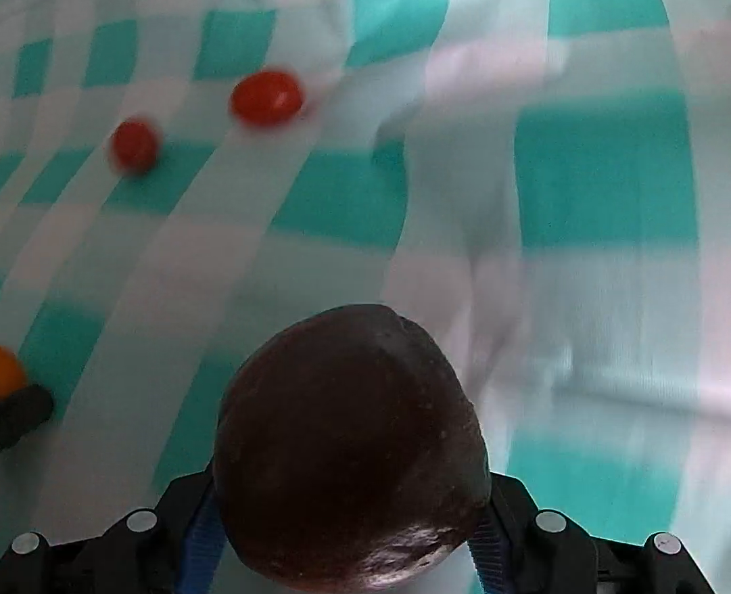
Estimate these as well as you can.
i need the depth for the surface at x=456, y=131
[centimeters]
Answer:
It's 15.2 cm away.
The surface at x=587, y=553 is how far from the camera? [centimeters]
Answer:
5.9 cm from the camera.
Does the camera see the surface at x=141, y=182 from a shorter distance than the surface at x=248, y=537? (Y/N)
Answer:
N.
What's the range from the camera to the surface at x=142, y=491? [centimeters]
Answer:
Depth: 10.9 cm.
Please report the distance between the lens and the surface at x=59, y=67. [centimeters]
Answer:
Roughly 24.5 cm.
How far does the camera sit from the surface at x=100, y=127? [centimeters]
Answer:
Somewhere near 22.7 cm.
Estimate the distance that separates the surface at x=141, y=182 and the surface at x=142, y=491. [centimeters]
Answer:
I'd say 15.0 cm.
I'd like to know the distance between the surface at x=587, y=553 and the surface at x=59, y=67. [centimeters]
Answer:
That's roughly 43.1 cm.
